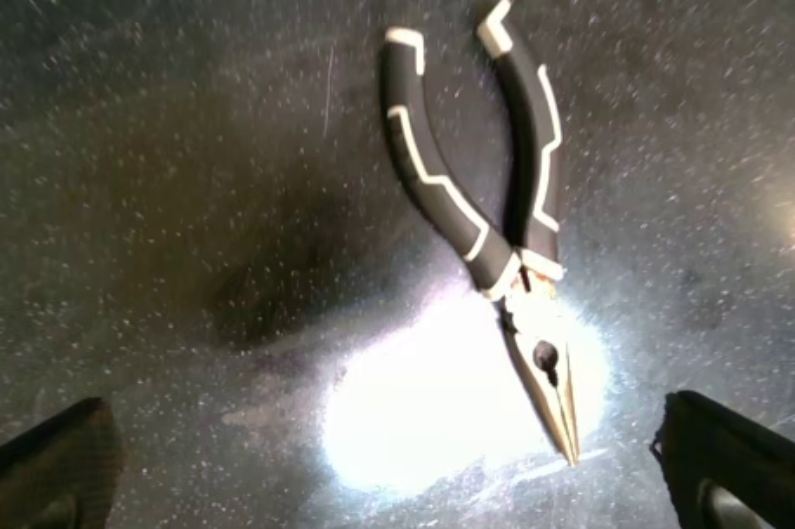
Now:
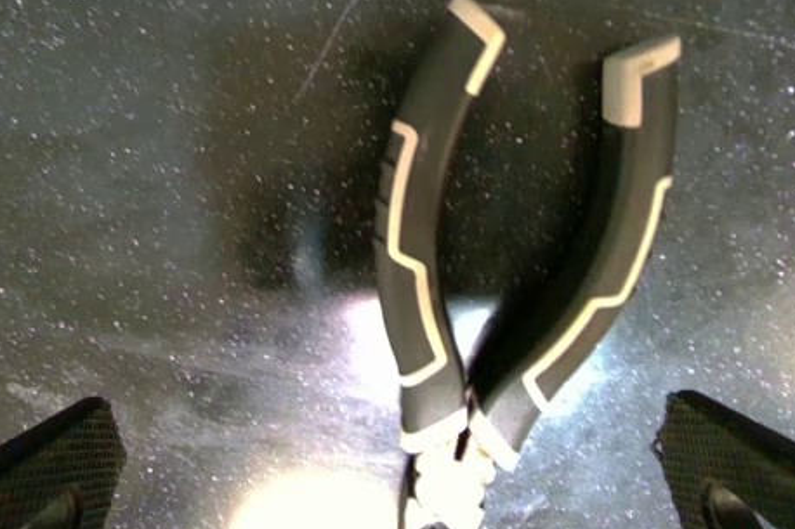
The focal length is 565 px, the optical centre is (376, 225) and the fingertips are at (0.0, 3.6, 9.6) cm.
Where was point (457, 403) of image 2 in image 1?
[508, 250]
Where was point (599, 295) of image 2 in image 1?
[546, 144]
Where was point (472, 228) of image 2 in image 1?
[460, 155]
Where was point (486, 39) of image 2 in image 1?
[414, 43]
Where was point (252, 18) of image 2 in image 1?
[279, 101]
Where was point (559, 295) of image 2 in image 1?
[526, 161]
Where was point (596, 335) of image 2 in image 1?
[559, 168]
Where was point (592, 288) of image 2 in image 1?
[539, 142]
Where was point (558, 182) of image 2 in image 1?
[490, 106]
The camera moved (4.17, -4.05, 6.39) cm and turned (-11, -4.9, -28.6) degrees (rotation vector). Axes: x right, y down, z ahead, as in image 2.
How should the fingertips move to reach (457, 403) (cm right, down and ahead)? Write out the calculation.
Match in image 1: (508, 250)
Lens distortion: small
Without the rotation = (508, 250) rotated by (11, 4.9, 28.6) degrees = (556, 219)
Parallax in y = 219 - 403 = -184 px
Pixels from centre = 219 - 225 = -6 px
Depth = (focal length * move down - pixels from centre * move ahead) / parallax = (565 * (-4.05) - (-6) * 6.39) / (-184) = (-2288.25 - (-38.34)) / (-184) = -2249.91 / (-184) = 12.2 cm
Right of the camera = (x - centre x) * depth / focal length = (457 - 376) * 12.2 / 565 = 1.7 cm
Down from the camera = (y - centre y) * depth / focal length = (403 - 225) * 12.2 / 565 = 3.8 cm
Offset = (right, down, depth) - fingertips = (1.7, 3.8, 12.2) - (0.0, 3.6, 9.6) = (1.7, 0.2, 2.6) cm
Between the fingers? no
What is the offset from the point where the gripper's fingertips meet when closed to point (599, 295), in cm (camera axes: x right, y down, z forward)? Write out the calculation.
Match in image 1: (546, 144)
Lens distortion: small
Without the rotation = (546, 144) rotated by (11, 4.9, 28.6) degrees = (652, 141)
Parallax in y = 141 - 295 = -154 px
Pixels from centre = 141 - 225 = -84 px
Depth = (focal length * move down - pixels from centre * move ahead) / parallax = (565 * (-4.05) - (-84) * 6.39) / (-154) = (-2288.25 - (-536.76)) / (-154) = -1751.49 / (-154) = 11.4 cm
Right of the camera = (x - centre x) * depth / focal length = (599 - 376) * 11.4 / 565 = 4.5 cm
Down from the camera = (y - centre y) * depth / focal length = (295 - 225) * 11.4 / 565 = 1.4 cm
Offset = (right, down, depth) - fingertips = (4.5, 1.4, 11.4) - (0.0, 3.6, 9.6) = (4.5, -2.2, 1.8) cm
Between the fingers? no
